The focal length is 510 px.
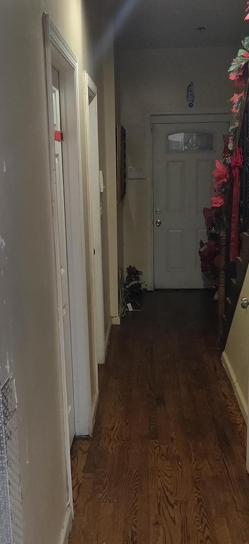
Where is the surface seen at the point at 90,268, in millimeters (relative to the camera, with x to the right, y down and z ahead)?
(-198, -19, 2945)

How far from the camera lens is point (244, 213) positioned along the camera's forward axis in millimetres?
3246

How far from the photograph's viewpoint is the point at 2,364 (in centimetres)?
118

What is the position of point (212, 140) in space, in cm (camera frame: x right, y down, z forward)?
(98, -145, 564)

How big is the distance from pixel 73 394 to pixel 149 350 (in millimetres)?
1428

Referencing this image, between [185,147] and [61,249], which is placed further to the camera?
[185,147]

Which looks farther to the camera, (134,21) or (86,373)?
(134,21)

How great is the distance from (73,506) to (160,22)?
3.91 meters

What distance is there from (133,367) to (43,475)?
212 centimetres

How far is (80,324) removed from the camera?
261 cm

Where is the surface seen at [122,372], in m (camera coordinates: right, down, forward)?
(-0.01, 0.72, 3.63)

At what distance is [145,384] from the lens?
3405 mm

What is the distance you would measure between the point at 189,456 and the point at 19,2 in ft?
6.95

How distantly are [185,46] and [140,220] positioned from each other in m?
1.87

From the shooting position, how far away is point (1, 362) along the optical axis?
1.18m

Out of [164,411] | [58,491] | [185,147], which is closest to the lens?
[58,491]

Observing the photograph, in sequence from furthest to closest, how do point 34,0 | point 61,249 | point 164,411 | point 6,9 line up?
point 164,411
point 61,249
point 34,0
point 6,9

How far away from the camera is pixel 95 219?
365cm

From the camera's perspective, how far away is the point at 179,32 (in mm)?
4798

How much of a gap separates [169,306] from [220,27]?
266 cm

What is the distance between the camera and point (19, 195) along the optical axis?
4.44 ft

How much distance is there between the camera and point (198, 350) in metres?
3.97

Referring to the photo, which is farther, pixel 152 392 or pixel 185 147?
pixel 185 147
